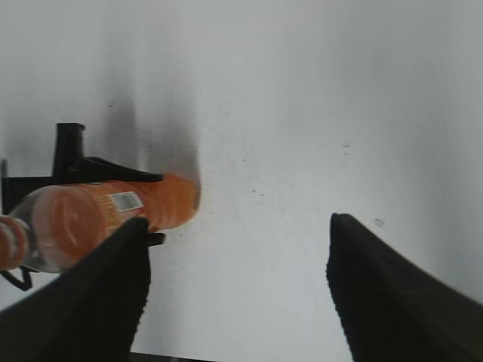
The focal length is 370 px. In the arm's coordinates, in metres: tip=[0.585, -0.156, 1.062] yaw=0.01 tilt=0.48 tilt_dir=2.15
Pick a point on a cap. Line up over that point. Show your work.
Cap: pixel (6, 243)
Going straight down, the gripper lands at: (306, 185)
Error right in the picture ~ -0.143 m
Error up in the picture ~ -0.017 m
Picture right, in the arm's axes = (cos(yaw), sin(yaw)) = (cos(0.01), sin(0.01)) = (1.000, 0.010)
Picture up, in the arm's axes = (-sin(yaw), cos(yaw)) = (-0.010, 1.000)
Move = error right * picture right + error up * picture up = -0.143 * (1.000, 0.010) + (-0.017) * (-0.010, 1.000) = (-0.143, -0.018) m
Goal = tip + move = (0.585, -0.156) + (-0.143, -0.018) = (0.442, -0.174) m
Length of the move = sqrt((-0.143)**2 + (-0.018)**2) = 0.144 m
Lined up before moving (within 0.02 m)? 0.144 >= 0.02, so no
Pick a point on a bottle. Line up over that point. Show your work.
Bottle: pixel (106, 212)
Going straight down, the gripper lands at: (306, 185)
Error right in the picture ~ -0.125 m
Error up in the picture ~ -0.009 m
Picture right, in the arm's axes = (cos(yaw), sin(yaw)) = (cos(0.01), sin(0.01)) = (1.000, 0.010)
Picture up, in the arm's axes = (-sin(yaw), cos(yaw)) = (-0.010, 1.000)
Move = error right * picture right + error up * picture up = -0.125 * (1.000, 0.010) + (-0.009) * (-0.010, 1.000) = (-0.125, -0.010) m
Goal = tip + move = (0.585, -0.156) + (-0.125, -0.010) = (0.460, -0.166) m
Length of the move = sqrt((-0.125)**2 + (-0.010)**2) = 0.125 m
Lined up before moving (within 0.02 m)? 0.125 >= 0.02, so no
